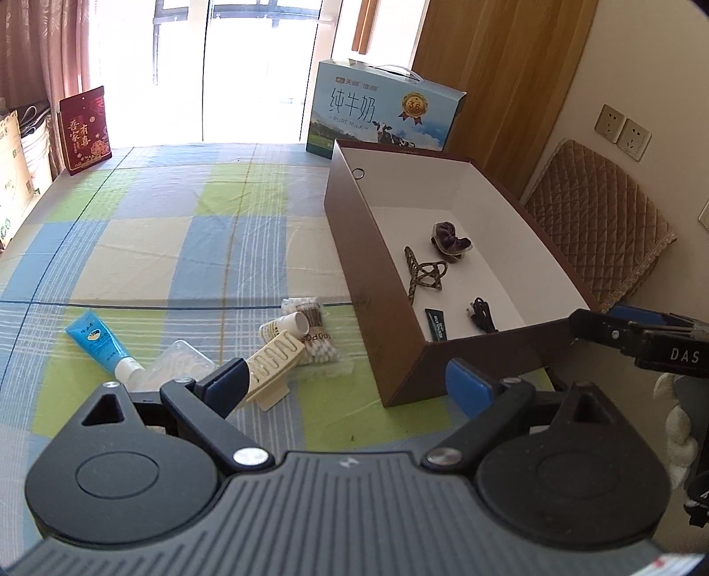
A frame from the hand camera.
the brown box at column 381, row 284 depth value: 30.4 centimeters
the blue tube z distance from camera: 27.9 centimeters
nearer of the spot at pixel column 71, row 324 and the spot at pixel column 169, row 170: The spot at pixel column 71, row 324
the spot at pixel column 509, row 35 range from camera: 56.2 centimeters
